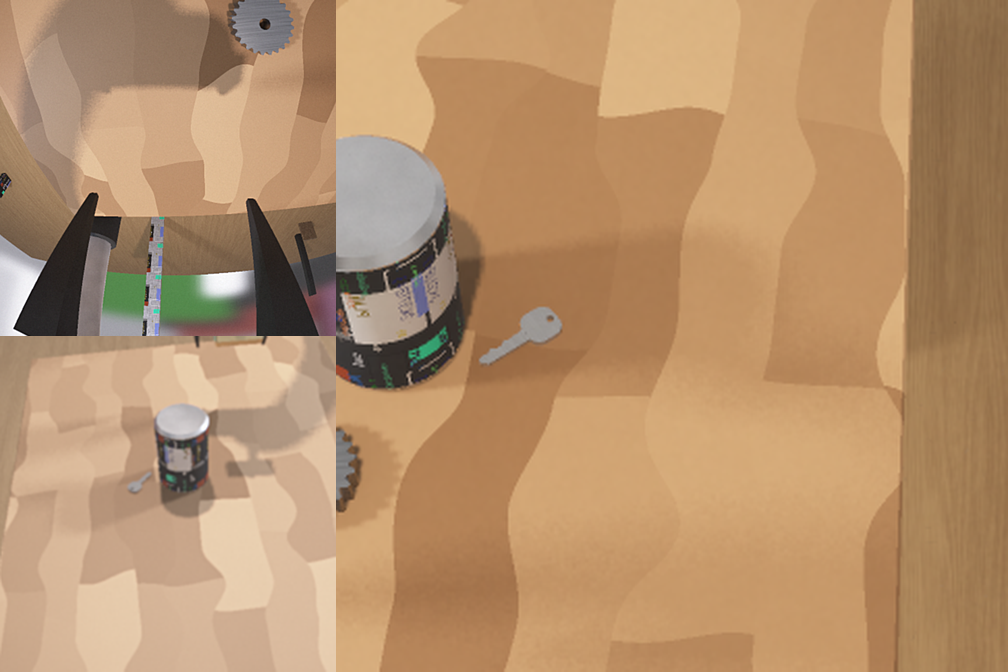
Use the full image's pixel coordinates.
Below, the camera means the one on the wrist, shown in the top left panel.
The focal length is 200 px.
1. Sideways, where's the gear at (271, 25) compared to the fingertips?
7.4 cm to the right to line up with the gear at (271, 25).
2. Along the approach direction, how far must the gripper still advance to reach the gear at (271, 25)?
The gear at (271, 25): 9.0 cm.
